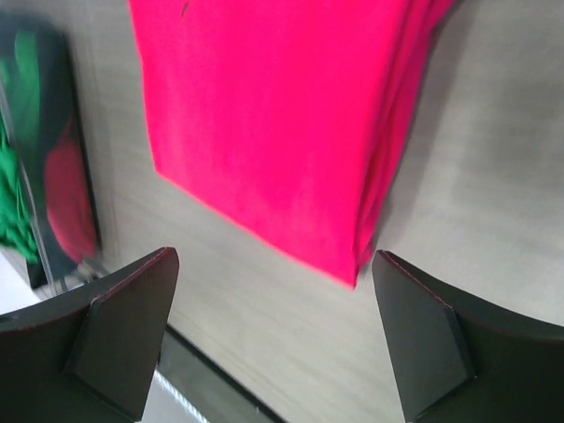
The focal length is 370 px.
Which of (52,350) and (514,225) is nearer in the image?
(52,350)

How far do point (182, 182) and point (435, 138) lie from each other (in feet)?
0.72

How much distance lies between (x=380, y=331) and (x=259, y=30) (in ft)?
0.72

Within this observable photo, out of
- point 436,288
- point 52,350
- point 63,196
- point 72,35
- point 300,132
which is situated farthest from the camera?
point 63,196

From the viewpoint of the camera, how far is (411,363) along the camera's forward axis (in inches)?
4.18

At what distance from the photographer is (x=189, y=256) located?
1.334ft

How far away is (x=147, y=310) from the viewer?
115mm

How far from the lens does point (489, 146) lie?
0.602ft

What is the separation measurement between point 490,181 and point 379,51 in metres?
0.09

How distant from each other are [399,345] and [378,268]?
33mm

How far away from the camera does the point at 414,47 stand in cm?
17.3

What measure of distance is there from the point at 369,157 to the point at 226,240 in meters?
0.19

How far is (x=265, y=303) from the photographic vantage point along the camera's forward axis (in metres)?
0.34

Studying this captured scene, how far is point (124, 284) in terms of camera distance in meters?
0.10

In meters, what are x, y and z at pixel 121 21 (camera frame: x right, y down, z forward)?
(-0.156, -0.185, 0.351)

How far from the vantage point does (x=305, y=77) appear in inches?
8.32

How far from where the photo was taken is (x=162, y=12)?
0.27 metres

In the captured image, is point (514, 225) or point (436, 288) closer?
point (436, 288)

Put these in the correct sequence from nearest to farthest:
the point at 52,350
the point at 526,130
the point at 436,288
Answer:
the point at 52,350 < the point at 436,288 < the point at 526,130

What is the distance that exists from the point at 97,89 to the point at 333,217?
1.143ft

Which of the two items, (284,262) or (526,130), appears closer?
(526,130)

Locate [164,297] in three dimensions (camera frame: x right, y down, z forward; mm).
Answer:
(-43, 31, 133)

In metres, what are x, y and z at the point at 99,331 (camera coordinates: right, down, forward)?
(-0.043, 0.029, 0.086)
